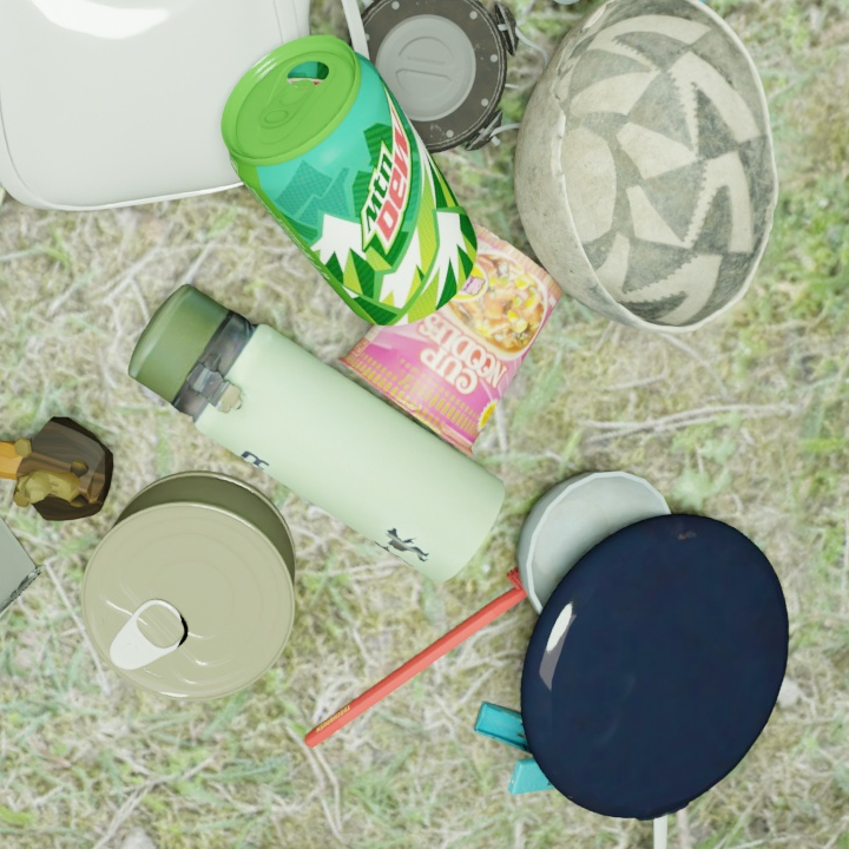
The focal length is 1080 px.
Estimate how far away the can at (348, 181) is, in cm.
55.4
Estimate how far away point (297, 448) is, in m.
0.604
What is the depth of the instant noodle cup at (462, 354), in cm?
62.7
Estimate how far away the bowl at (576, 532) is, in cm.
67.4
